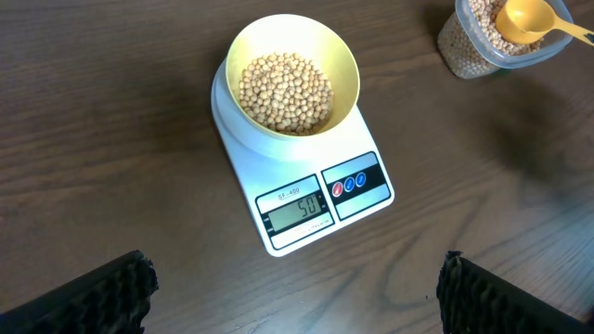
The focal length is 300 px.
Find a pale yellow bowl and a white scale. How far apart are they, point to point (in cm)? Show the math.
Pale yellow bowl: pixel (285, 32), depth ~ 28.8 cm
White scale: pixel (316, 185), depth ~ 30.7 cm
Gap in the image plane ~ 15.0 cm
Depth gap = 30.7 - 28.8 = 1.9 cm
Straight-line distance = sqrt(gap in the image plane**2 + depth gap**2) = sqrt(15.0**2 + 1.9**2) = 15.1 cm
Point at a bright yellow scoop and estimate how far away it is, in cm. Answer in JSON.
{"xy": [526, 19], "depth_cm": 38.8}
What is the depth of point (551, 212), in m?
0.40
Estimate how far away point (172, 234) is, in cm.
28.5
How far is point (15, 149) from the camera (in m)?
0.27
